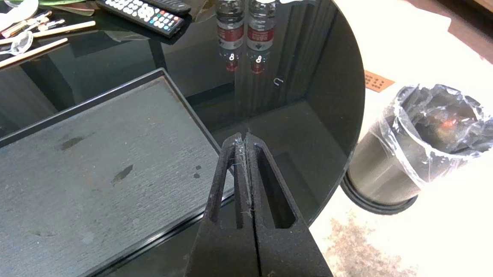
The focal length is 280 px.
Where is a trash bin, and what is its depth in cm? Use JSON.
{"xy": [431, 134], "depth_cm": 69.3}
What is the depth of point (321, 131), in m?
0.413
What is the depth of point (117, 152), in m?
0.396
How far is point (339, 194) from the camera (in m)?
0.838
